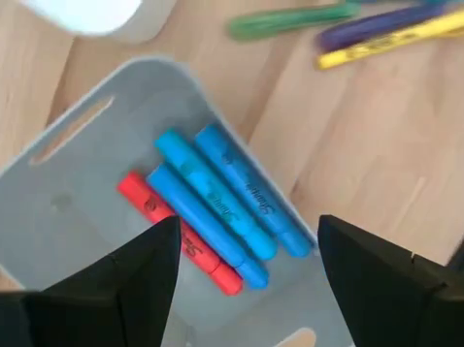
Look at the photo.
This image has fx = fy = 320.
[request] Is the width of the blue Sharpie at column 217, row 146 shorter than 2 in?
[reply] yes
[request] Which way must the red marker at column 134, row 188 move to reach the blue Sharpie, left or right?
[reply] right
